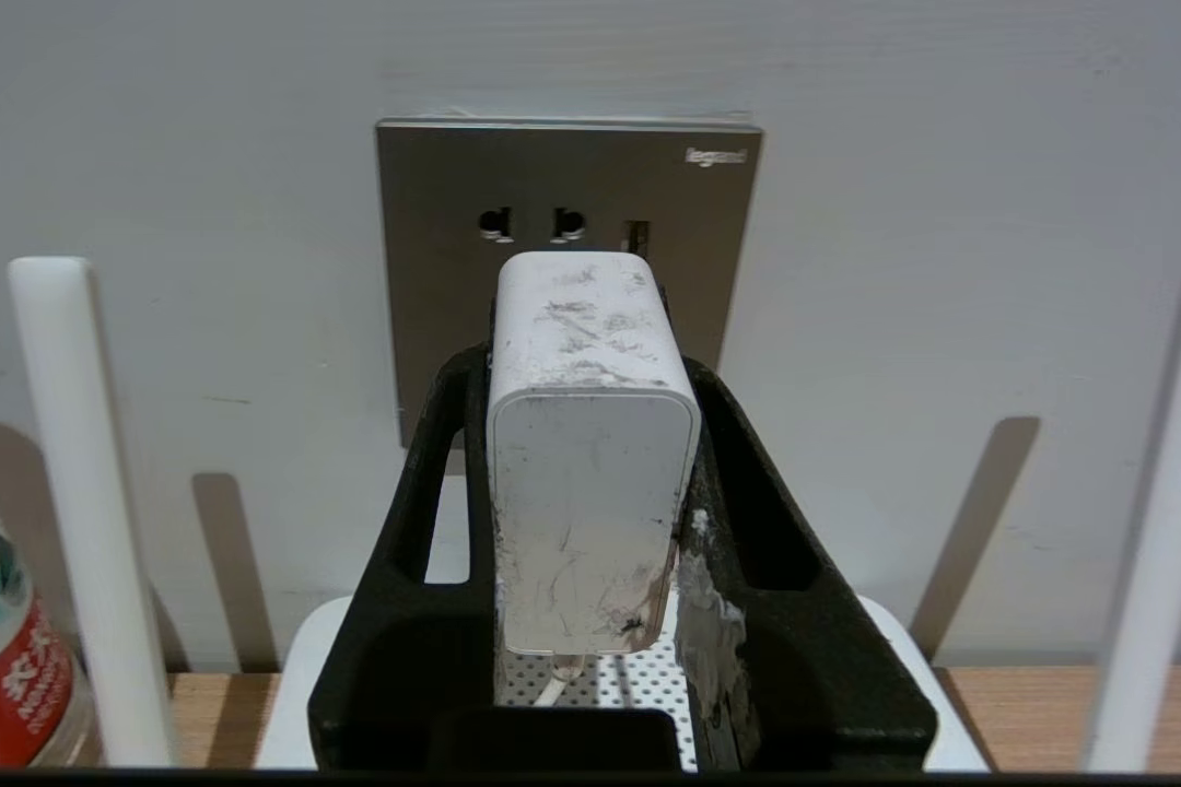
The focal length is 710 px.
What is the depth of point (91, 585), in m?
0.15
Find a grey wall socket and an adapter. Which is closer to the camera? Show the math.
Grey wall socket: at (570, 186), depth ≈ 16.7 cm
Adapter: at (586, 460), depth ≈ 9.9 cm
Depths: 9.9 < 16.7
Closer to the camera: adapter
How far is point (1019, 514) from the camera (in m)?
0.23
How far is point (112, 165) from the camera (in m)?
0.17
